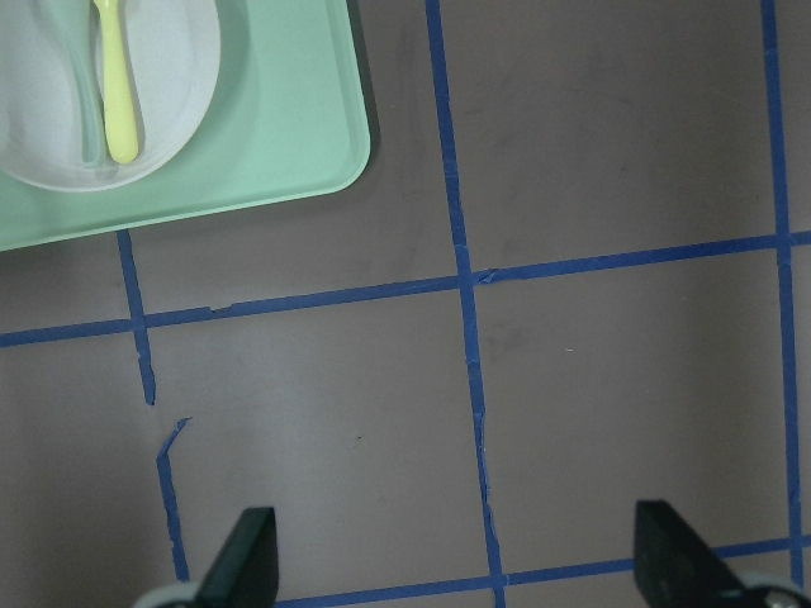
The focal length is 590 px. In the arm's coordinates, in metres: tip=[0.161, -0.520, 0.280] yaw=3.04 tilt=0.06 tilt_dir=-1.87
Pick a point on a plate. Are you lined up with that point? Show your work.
Plate: at (172, 34)
Going straight down, the gripper lands at: (423, 364)
Error right in the picture ≈ -0.170 m
Error up in the picture ≈ 0.238 m
Picture right, in the arm's axes = (cos(yaw), sin(yaw)) = (cos(3.04), sin(3.04)) = (-0.995, 0.101)
Picture up, in the arm's axes = (-sin(yaw), cos(yaw)) = (-0.101, -0.995)
Move = error right × picture right + error up × picture up = -0.170 × (-0.995, 0.101) + 0.238 × (-0.101, -0.995) = (0.145, -0.254) m
Target = tip + move = (0.161, -0.520) + (0.145, -0.254) = (0.306, -0.774) m
Length of the move = √(0.145² + (-0.254)²) = 0.292 m
Lined up (within 0.02 m)? 0.292 ≥ 0.02, so no
